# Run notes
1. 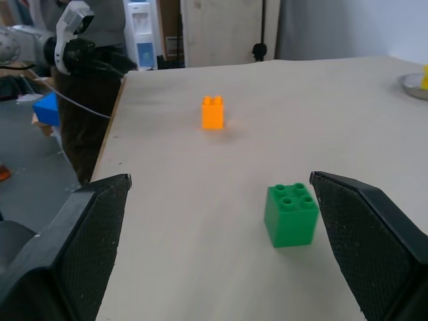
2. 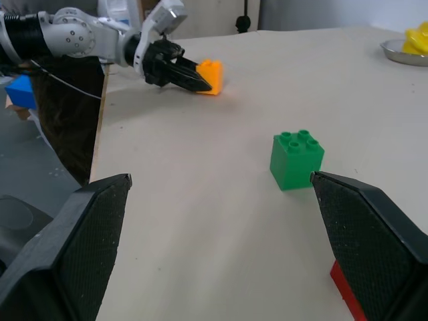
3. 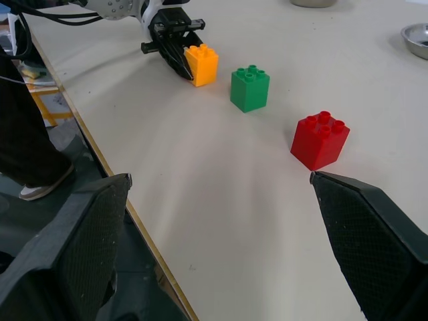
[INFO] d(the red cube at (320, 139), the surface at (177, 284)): 16 cm
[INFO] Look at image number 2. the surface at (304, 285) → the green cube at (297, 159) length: 10 cm
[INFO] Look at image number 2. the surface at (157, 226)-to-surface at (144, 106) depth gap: 17 cm
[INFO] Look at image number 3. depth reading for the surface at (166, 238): 20 cm
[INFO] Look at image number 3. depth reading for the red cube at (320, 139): 22 cm
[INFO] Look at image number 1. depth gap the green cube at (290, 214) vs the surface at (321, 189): 10 cm
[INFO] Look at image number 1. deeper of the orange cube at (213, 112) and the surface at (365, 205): The orange cube at (213, 112)
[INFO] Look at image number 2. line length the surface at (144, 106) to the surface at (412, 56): 51 cm
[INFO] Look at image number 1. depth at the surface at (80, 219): 6 cm
